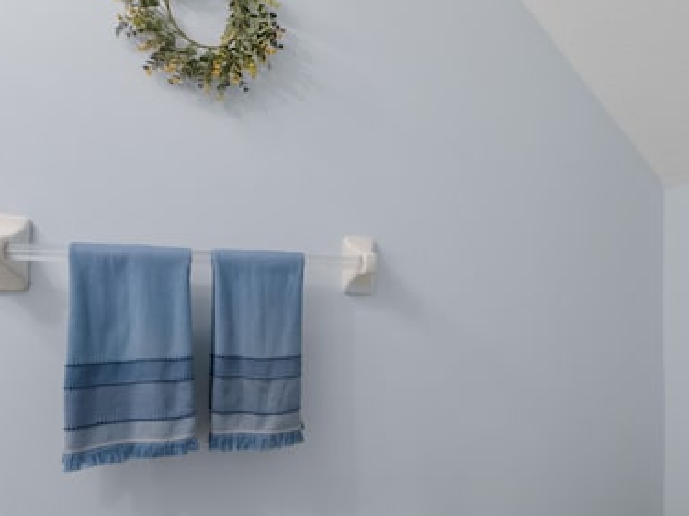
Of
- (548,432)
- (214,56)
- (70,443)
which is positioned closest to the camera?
(70,443)

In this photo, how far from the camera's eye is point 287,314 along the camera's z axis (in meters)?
1.06

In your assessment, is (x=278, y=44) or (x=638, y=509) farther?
(x=638, y=509)

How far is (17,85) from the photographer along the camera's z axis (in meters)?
1.04

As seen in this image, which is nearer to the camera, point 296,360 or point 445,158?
point 296,360

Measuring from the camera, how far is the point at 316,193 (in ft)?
3.93

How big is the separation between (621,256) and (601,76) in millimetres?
516

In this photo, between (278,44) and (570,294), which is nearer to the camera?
(278,44)

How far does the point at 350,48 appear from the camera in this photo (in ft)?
4.10

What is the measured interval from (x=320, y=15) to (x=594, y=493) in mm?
1442

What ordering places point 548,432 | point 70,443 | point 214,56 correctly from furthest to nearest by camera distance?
1. point 548,432
2. point 214,56
3. point 70,443

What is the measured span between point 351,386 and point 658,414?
1.03 meters

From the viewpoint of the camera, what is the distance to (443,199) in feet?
4.25

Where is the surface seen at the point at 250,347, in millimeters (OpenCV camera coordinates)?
(-173, 176, 1029)

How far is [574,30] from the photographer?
4.51ft

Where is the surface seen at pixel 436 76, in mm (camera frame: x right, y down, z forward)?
(234, -444, 1313)

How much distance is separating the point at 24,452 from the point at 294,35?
97cm

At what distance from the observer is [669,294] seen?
151 centimetres

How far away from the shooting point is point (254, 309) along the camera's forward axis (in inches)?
40.9

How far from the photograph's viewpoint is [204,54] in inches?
44.1

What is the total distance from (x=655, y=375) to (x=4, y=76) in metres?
1.76

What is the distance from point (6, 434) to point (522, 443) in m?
1.13

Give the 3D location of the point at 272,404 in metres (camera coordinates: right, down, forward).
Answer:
(-0.13, 0.29, 1.03)
